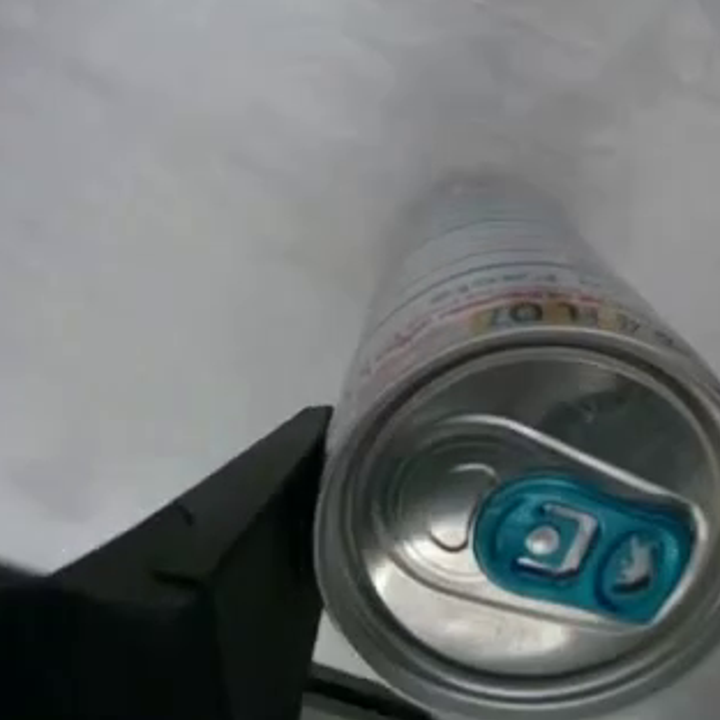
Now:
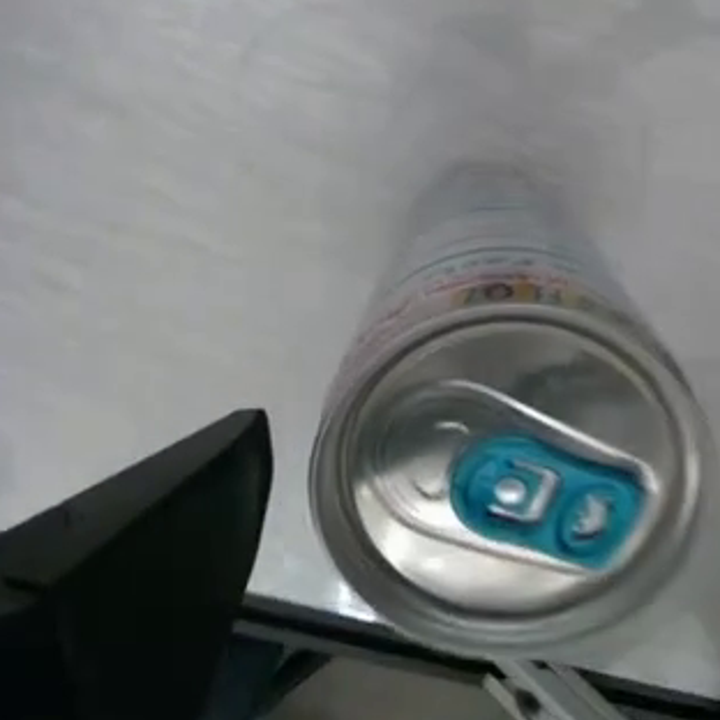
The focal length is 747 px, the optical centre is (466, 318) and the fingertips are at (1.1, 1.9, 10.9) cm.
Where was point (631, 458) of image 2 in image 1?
[677, 496]
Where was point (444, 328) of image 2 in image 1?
[466, 356]
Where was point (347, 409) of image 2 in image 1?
[353, 451]
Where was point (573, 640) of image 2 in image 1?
[617, 703]
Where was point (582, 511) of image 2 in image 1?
[625, 559]
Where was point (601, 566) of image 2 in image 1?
[645, 620]
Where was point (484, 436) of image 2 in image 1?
[513, 478]
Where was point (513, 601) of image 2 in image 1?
[544, 663]
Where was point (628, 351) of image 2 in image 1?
[677, 378]
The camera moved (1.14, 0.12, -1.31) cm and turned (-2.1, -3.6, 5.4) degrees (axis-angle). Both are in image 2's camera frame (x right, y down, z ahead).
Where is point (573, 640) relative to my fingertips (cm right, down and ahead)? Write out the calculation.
Same point in image 1: (617, 703)
Lens distortion: small
Corrected for the turn = (617, 703) rotated by (2.1, 3.6, -5.4) degrees = (698, 657)
Parallax in x = 698 - 573 = 125 px
Pixels from centre = 698 - 466 = 232 px
Depth = (focal length × move right - pixels from centre × move ahead) / parallax = (747 × 1.14 - 232 × (-1.31)) / 125 = (851.58 - (-303.92)) / 125 = 1155.5 / 125 = 9.2 cm
Right of the camera = (x - centre x) × depth / focal length = (573 - 466) × 9.2 / 747 = 1.3 cm
Down from the camera = (y - centre y) × depth / focal length = (640 - 318) × 9.2 / 747 = 4.0 cm
Offset = (right, down, depth) - fingertips = (1.3, 4.0, 9.2) - (1.1, 1.9, 10.9) = (0.2, 2.1, -1.7) cm
Between the fingers? maybe
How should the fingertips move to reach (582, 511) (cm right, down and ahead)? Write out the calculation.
Same point in image 1: (625, 559)
Lens distortion: small
Corrected for the turn = (625, 559) rotated by (2.1, 3.6, -5.4) degrees = (694, 515)
Parallax in x = 694 - 582 = 112 px
Pixels from centre = 694 - 466 = 228 px
Depth = (focal length × move right - pixels from centre × move ahead) / parallax = (747 × 1.14 - 228 × (-1.31)) / 112 = (851.58 - (-298.68)) / 112 = 1150.26 / 112 = 10.3 cm
Right of the camera = (x - centre x) × depth / focal length = (582 - 466) × 10.3 / 747 = 1.6 cm
Down from the camera = (y - centre y) × depth / focal length = (511 - 318) × 10.3 / 747 = 2.7 cm
Offset = (right, down, depth) - fingertips = (1.6, 2.7, 10.3) - (1.1, 1.9, 10.9) = (0.5, 0.8, -0.6) cm
Between the fingers? yes
